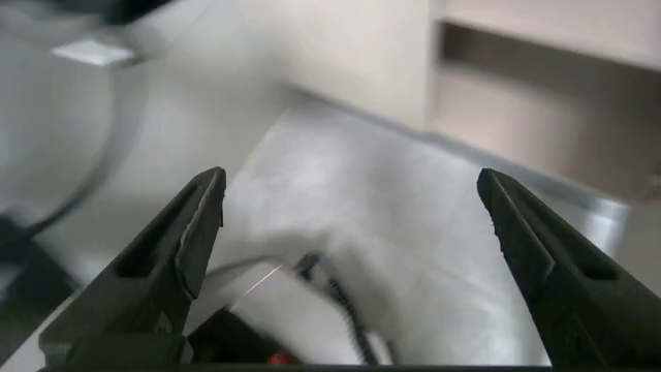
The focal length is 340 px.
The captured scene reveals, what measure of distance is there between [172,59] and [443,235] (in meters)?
0.653

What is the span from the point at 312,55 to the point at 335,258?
45.0 centimetres

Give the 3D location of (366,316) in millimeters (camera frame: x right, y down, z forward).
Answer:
(81, 279, 704)

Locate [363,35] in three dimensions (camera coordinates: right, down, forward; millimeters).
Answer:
(62, -259, 593)

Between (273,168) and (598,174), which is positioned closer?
(598,174)

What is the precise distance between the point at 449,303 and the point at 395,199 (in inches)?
9.92

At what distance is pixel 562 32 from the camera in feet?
1.394

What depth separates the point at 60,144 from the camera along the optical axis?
558 mm

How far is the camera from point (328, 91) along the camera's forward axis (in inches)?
32.32

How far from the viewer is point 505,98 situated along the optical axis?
27.65 inches

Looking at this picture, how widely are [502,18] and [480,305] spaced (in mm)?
508

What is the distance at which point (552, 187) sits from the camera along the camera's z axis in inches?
26.18

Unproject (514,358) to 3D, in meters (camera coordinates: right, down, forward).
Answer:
(0.343, 0.321, 0.613)

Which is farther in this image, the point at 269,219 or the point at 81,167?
the point at 269,219

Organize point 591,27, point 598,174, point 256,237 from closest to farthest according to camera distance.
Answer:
1. point 591,27
2. point 598,174
3. point 256,237

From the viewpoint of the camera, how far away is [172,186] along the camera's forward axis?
76.2 centimetres

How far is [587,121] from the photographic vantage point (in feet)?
2.113

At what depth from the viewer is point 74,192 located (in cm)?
60.0

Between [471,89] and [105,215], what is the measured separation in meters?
0.797

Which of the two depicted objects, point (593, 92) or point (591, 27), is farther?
point (593, 92)

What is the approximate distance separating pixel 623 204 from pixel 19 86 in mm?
957

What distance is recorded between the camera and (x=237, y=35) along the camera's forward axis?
2.447 feet

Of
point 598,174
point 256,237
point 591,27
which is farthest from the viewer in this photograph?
point 256,237
